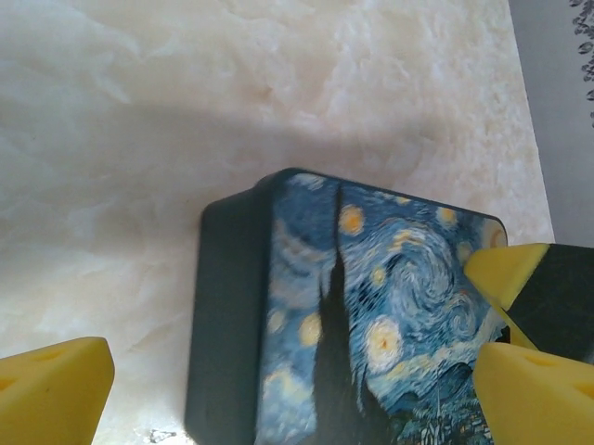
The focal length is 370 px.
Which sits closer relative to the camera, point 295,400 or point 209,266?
point 295,400

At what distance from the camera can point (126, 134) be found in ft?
0.578

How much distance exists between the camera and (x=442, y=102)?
33.4 centimetres

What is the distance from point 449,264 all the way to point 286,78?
150 mm

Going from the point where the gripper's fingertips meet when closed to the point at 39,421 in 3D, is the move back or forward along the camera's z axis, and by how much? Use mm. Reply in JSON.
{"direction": "back", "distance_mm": 25}

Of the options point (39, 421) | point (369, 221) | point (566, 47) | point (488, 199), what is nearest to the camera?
point (39, 421)

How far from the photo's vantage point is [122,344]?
0.166m

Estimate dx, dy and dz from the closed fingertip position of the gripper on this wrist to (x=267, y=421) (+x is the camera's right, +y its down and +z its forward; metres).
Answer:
(-0.008, 0.031, 0.027)

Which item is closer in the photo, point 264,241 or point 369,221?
point 264,241

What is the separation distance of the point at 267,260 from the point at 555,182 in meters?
0.528

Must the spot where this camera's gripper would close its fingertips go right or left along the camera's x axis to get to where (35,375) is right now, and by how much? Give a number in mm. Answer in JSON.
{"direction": "left", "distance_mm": 50}

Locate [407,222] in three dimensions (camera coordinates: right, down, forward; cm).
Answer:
(5.5, -0.1, 17.2)

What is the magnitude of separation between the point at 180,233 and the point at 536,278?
167mm

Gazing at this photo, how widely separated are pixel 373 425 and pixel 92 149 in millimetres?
172

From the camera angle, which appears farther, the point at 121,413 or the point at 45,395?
the point at 121,413

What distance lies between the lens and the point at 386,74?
292 mm

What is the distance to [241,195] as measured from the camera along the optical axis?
0.160 m

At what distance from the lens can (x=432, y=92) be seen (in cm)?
32.7

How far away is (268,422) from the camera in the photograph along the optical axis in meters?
0.121

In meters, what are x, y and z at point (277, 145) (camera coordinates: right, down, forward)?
(-0.009, -0.050, 0.225)

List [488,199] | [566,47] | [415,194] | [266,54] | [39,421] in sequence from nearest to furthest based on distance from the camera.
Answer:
[39,421] → [266,54] → [415,194] → [488,199] → [566,47]

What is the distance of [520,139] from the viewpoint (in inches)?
16.48

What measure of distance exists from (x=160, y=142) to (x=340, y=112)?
0.131 metres

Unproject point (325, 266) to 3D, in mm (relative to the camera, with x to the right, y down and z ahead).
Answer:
(13, 16, 141)

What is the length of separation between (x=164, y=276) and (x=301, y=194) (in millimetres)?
86

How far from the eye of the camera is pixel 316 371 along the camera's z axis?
0.134 metres

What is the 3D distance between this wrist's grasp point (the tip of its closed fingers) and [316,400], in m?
0.050
